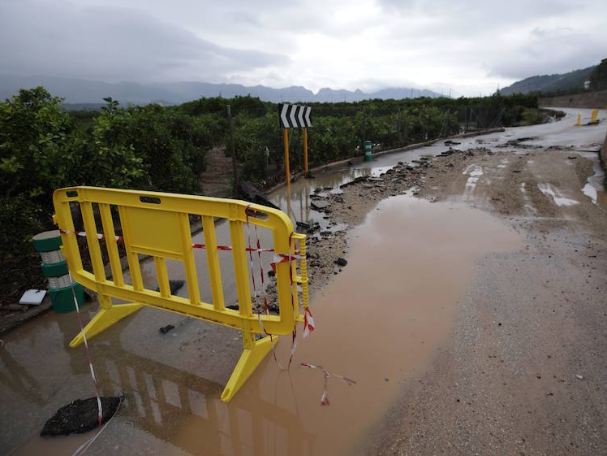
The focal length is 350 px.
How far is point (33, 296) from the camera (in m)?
3.90
